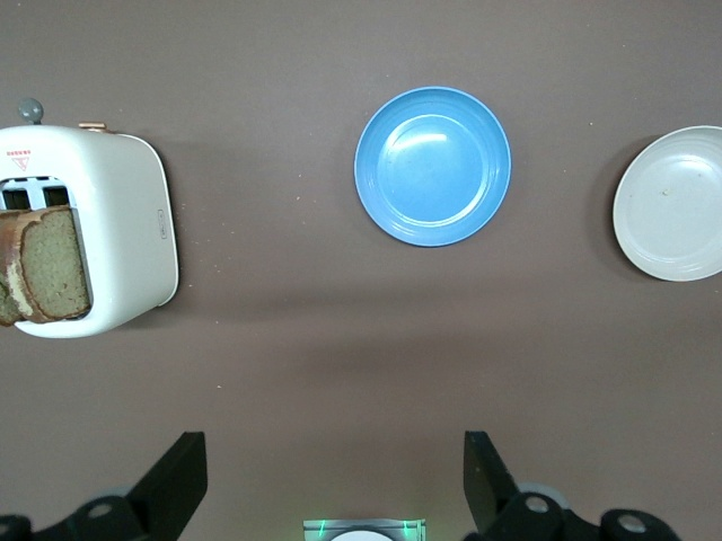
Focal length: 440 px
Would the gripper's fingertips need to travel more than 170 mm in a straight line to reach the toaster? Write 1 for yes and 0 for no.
1
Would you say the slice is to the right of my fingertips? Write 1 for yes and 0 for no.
0
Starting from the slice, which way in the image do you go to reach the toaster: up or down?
up
